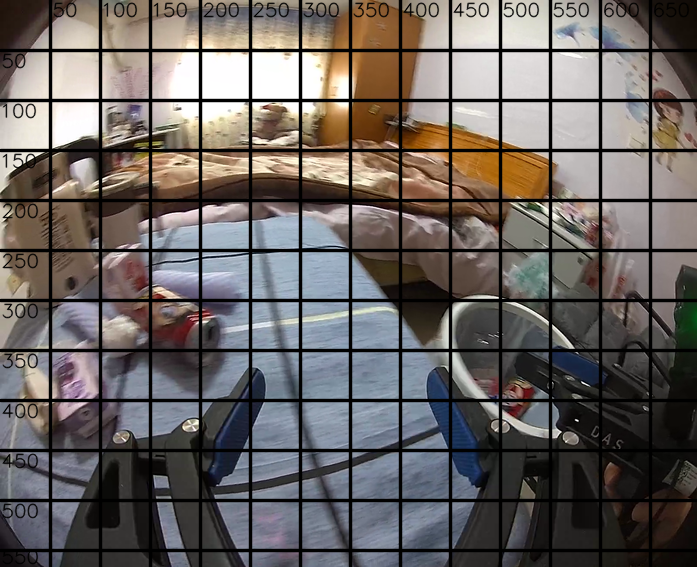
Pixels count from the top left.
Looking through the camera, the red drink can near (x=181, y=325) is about 18.7 cm away.
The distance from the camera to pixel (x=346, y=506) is 13.9 cm.
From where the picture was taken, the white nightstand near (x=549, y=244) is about 73.3 cm away.
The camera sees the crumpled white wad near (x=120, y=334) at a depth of 18.0 cm.
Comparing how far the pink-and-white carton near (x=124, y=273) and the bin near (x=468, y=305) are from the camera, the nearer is the pink-and-white carton.
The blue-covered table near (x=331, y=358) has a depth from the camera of 24.1 cm.
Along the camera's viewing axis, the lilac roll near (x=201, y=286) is 25.8 cm out.
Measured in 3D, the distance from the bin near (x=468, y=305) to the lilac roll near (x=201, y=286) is 33.9 cm.
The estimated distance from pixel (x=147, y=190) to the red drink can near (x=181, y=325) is 25.7 cm.
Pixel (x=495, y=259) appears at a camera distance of 87.8 cm.
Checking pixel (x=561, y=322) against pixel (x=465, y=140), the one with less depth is pixel (x=561, y=322).
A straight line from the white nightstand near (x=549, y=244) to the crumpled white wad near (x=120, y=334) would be 110.6 cm long.
